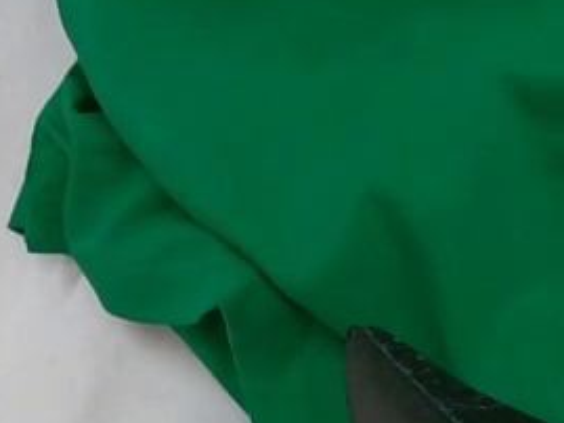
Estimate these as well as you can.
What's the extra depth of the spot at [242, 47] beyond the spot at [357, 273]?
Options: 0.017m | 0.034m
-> 0.034m
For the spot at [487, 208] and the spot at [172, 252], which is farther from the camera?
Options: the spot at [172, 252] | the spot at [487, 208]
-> the spot at [172, 252]
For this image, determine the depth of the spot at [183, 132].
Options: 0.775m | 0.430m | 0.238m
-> 0.238m
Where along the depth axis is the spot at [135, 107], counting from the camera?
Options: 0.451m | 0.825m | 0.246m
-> 0.246m
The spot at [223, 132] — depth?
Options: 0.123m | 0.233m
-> 0.233m
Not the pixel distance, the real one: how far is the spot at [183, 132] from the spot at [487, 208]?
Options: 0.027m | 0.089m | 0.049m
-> 0.089m
